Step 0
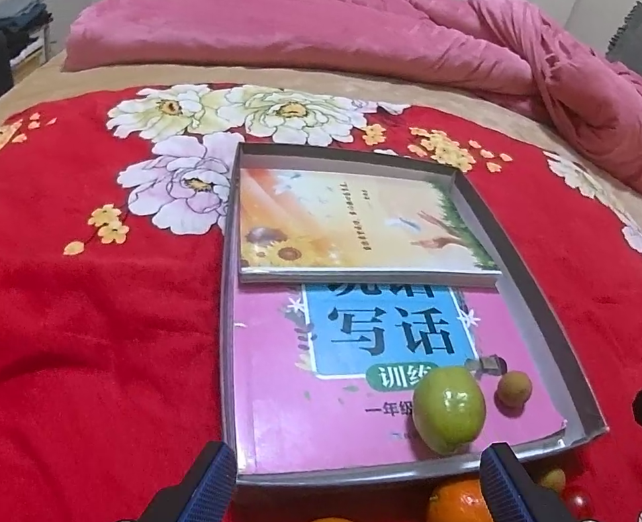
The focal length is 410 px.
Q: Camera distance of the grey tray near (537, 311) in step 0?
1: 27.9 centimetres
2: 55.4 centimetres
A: 1: 27.9 centimetres
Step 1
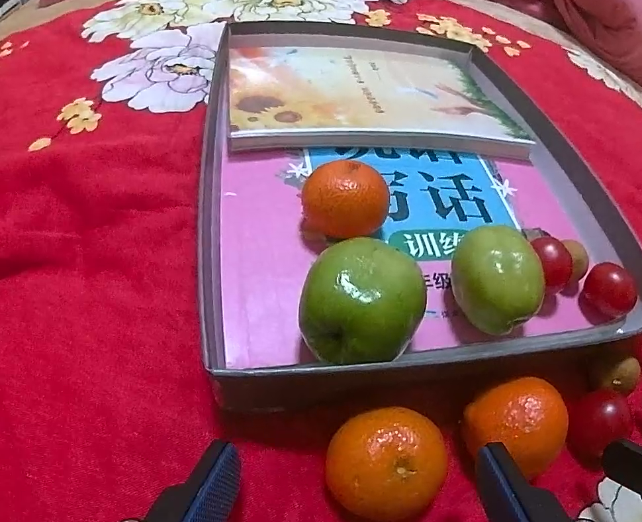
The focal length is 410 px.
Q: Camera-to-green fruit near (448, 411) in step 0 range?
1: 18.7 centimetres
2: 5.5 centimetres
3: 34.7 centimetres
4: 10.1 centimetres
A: 1: 18.7 centimetres
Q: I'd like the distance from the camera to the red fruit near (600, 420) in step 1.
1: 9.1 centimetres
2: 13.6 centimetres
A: 2: 13.6 centimetres
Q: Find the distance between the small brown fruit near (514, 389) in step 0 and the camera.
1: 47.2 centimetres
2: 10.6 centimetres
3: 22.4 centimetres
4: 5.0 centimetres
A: 3: 22.4 centimetres
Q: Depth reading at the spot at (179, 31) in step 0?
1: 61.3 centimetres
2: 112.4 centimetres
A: 1: 61.3 centimetres
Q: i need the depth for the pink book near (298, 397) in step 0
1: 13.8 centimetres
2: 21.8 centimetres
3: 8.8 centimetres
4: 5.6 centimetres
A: 2: 21.8 centimetres
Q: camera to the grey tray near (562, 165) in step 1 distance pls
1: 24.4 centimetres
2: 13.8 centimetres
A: 1: 24.4 centimetres
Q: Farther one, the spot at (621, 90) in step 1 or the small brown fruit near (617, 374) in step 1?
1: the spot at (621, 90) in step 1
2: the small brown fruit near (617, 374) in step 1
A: 1: the spot at (621, 90) in step 1
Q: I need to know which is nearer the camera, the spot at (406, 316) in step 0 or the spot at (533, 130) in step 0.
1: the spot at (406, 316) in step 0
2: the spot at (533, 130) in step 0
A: 1: the spot at (406, 316) in step 0
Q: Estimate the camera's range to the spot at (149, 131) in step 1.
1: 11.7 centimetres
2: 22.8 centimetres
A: 2: 22.8 centimetres
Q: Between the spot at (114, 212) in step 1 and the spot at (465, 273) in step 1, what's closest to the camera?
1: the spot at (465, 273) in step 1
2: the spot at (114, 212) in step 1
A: 1: the spot at (465, 273) in step 1
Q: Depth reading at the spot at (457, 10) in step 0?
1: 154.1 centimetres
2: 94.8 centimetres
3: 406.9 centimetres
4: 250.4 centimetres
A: 2: 94.8 centimetres
